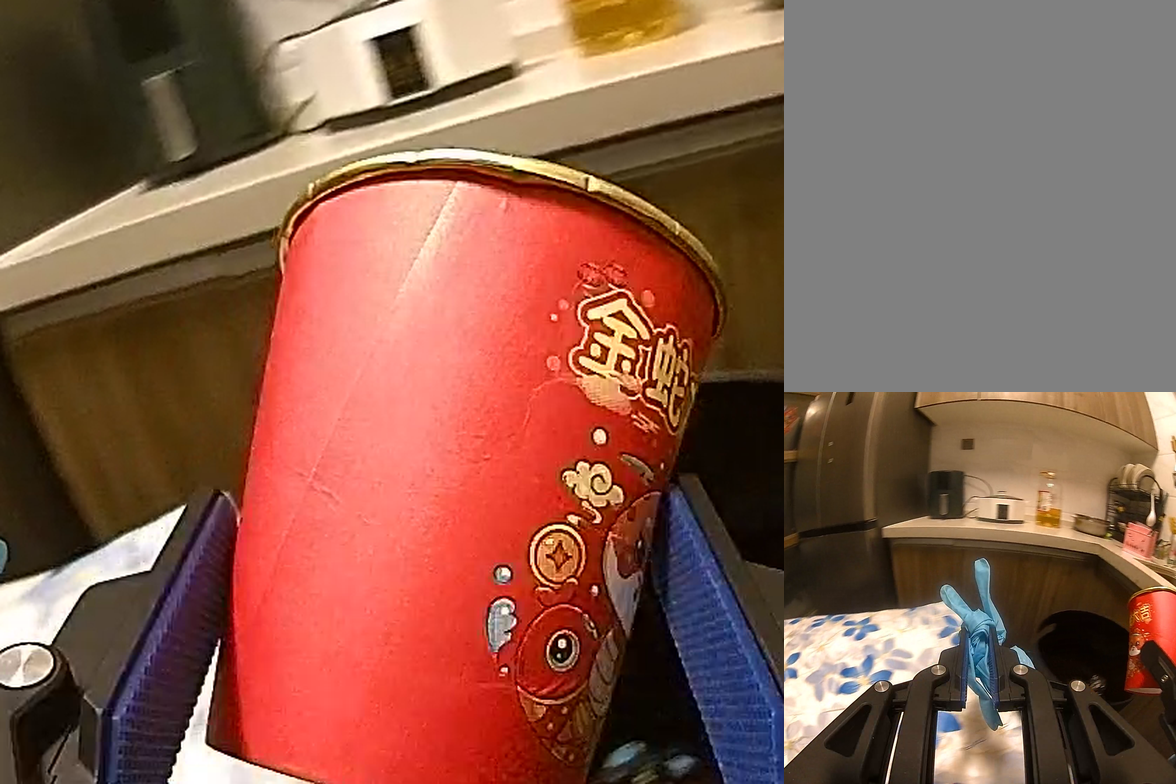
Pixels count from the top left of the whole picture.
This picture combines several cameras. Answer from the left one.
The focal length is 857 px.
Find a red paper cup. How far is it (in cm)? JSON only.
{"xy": [469, 489], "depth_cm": 9.7}
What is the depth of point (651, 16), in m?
1.020
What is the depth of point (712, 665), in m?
0.088
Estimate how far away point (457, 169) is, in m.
0.109
